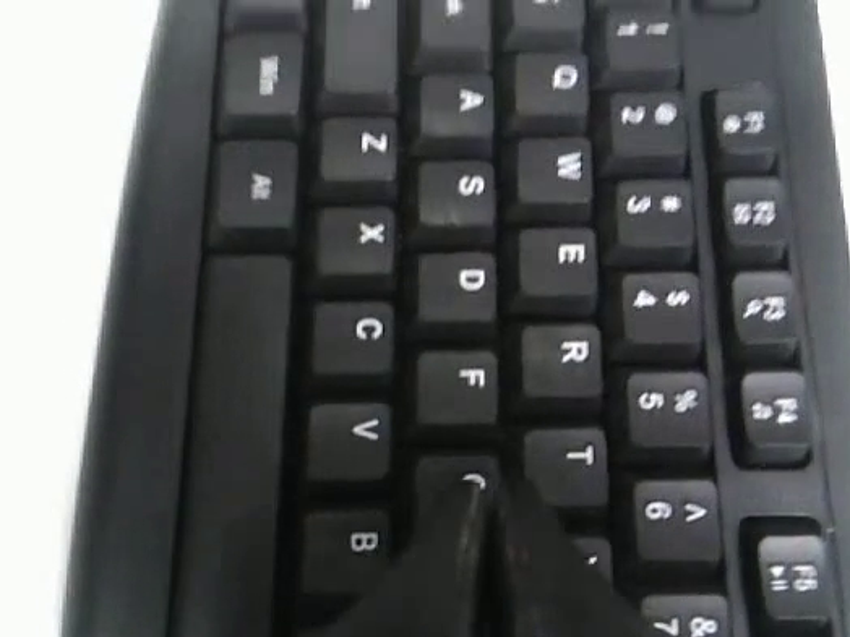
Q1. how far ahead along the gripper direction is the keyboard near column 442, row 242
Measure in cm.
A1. About 5.1 cm along the axis.

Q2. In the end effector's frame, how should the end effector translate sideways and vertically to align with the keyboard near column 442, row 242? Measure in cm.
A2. It's 0.8 cm left and 4.0 cm up in the gripper's frame.

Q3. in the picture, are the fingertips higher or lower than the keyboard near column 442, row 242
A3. The fingertips are lower in the picture.

